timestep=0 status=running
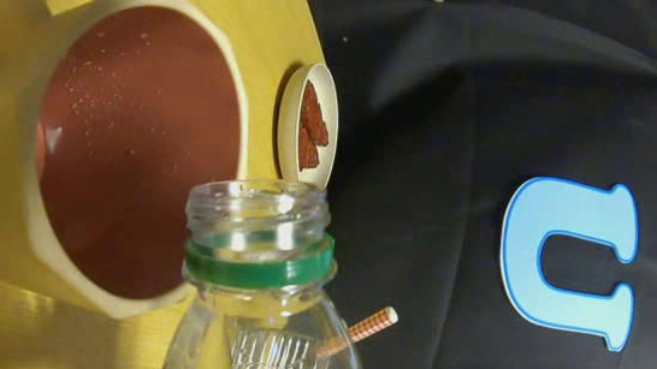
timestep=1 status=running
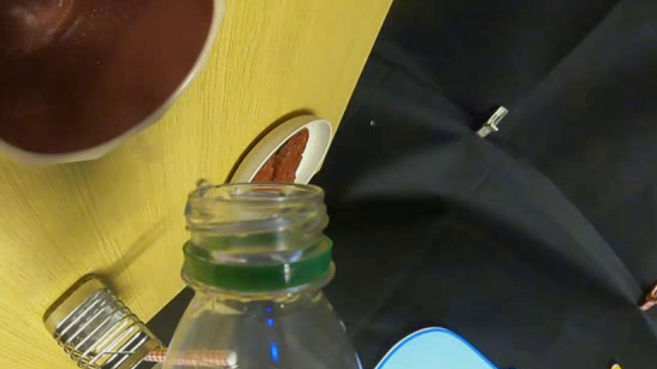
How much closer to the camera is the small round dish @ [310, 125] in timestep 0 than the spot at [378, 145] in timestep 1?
374 mm

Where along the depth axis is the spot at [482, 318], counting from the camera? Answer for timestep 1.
~695 mm

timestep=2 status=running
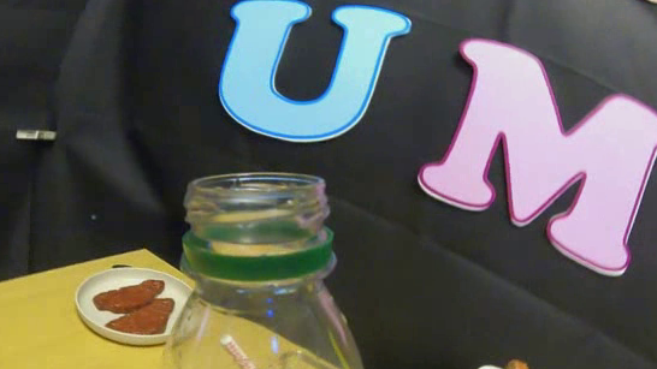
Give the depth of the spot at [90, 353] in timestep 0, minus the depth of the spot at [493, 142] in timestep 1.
-782 mm

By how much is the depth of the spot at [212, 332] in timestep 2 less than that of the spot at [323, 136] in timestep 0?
511 mm

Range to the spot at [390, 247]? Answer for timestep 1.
~740 mm

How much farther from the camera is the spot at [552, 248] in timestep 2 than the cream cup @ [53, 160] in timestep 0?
377 mm

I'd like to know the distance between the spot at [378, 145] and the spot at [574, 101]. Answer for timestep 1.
~513 mm

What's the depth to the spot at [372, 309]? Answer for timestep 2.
~589 mm

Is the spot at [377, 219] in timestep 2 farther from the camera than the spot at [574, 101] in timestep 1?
no

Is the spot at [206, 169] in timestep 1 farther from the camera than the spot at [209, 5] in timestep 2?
no

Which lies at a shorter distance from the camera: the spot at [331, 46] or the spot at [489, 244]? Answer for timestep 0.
the spot at [489, 244]

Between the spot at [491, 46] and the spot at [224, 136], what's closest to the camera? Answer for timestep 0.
the spot at [224, 136]

